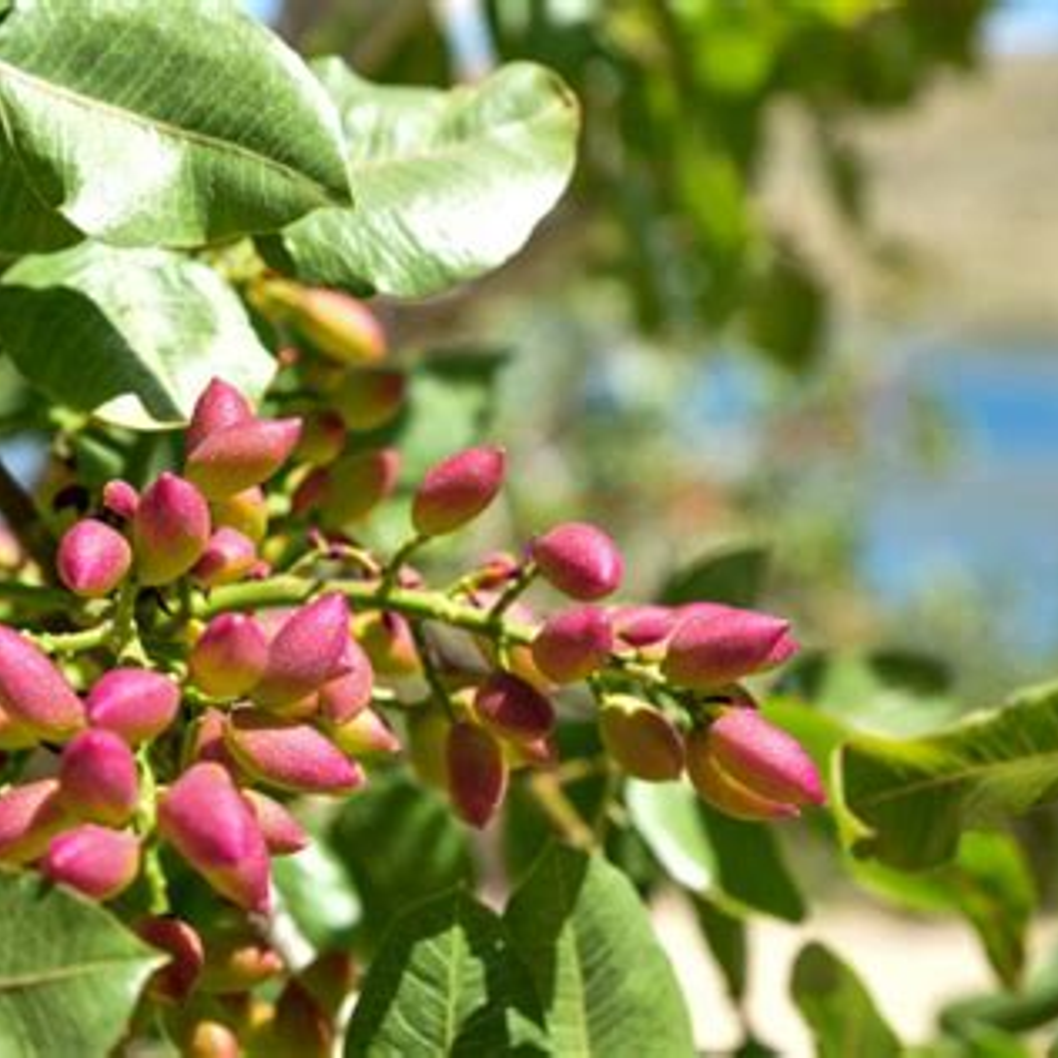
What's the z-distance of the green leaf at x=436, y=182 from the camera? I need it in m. About 0.560 m.
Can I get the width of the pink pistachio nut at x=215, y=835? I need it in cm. About 1.1 cm.
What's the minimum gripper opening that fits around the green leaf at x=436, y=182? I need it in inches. About 1.7 in.
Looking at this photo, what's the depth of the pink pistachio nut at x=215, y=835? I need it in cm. About 45.2 cm.
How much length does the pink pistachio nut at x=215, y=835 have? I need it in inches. About 0.8 in.
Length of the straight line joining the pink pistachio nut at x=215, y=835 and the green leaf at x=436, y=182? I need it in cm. About 14.9 cm.
